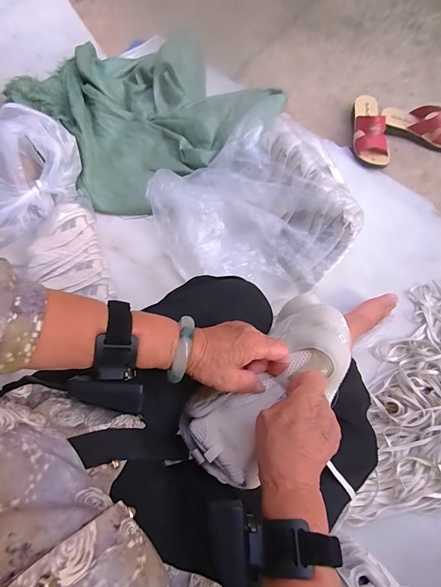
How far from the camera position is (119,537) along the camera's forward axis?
199mm

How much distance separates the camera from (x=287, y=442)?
29.4cm

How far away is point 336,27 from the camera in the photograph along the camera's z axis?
47.61 inches

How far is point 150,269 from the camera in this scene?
0.909 meters

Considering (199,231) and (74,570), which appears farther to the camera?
(199,231)

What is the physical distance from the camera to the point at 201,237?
723mm

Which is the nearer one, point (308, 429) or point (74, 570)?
point (74, 570)

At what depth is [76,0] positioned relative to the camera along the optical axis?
50.25 inches

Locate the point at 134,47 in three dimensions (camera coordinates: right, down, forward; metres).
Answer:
(-0.279, -0.789, 1.172)

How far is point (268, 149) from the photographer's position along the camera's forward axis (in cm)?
85.1

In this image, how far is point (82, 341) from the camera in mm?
279

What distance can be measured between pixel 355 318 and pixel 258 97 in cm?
70.6

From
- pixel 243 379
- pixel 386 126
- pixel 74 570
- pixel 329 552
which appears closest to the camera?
pixel 74 570

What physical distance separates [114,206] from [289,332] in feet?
2.375

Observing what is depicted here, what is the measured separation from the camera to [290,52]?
116.1 centimetres

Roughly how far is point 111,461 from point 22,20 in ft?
4.979

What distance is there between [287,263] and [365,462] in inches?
16.76

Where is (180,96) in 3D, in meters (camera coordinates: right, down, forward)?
(-0.118, -0.566, 1.044)

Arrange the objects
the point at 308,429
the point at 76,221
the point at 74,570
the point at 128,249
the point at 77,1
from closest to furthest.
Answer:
the point at 74,570 < the point at 308,429 < the point at 76,221 < the point at 128,249 < the point at 77,1

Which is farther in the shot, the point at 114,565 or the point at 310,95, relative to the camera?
the point at 310,95

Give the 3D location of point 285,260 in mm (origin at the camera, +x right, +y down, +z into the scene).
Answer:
(137, -68, 747)

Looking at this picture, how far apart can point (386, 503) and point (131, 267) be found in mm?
778

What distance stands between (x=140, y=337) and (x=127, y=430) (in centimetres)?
9.9
